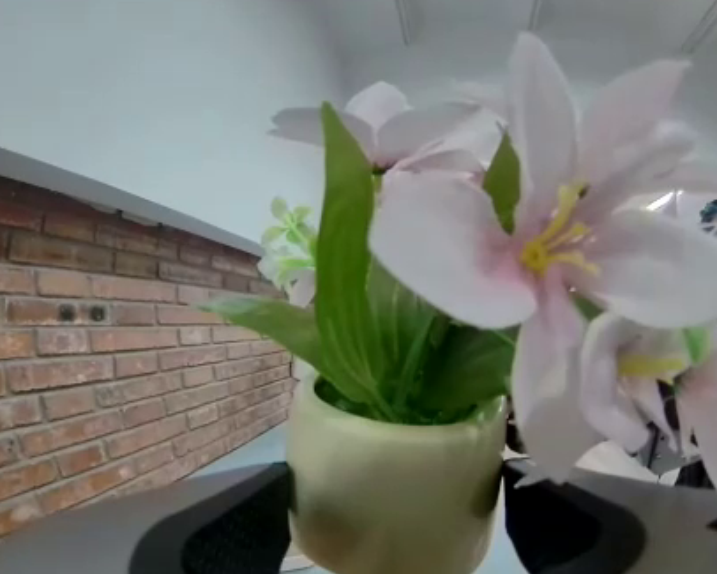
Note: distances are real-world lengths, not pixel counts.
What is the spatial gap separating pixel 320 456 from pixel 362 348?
1.57 inches

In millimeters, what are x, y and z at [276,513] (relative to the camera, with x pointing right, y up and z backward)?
(-32, -80, -74)

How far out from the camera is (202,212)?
61.9cm

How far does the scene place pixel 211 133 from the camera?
2.107 feet

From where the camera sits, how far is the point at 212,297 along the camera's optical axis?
2.581 feet

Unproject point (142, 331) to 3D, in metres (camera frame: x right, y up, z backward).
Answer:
(-0.522, -0.086, -0.551)

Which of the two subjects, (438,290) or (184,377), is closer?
(438,290)

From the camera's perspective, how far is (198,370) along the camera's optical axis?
2.265 ft

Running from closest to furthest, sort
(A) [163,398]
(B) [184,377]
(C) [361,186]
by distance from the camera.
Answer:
(C) [361,186]
(A) [163,398]
(B) [184,377]

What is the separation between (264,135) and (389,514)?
105.9cm

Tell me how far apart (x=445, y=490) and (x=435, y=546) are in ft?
0.085

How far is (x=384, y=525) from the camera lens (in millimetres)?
66

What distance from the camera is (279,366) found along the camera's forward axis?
1.063 metres

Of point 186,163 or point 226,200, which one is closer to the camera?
point 186,163

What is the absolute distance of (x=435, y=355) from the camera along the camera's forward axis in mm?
86

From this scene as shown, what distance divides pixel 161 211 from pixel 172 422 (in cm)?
51.5

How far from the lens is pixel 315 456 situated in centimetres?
7.9

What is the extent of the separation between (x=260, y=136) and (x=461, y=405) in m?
1.017

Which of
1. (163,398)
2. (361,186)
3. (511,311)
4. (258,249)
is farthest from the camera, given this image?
(258,249)

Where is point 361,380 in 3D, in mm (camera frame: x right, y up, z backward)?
(1, -32, -87)

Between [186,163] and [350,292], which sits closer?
[350,292]

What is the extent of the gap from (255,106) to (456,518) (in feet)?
3.563

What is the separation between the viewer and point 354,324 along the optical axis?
0.285ft
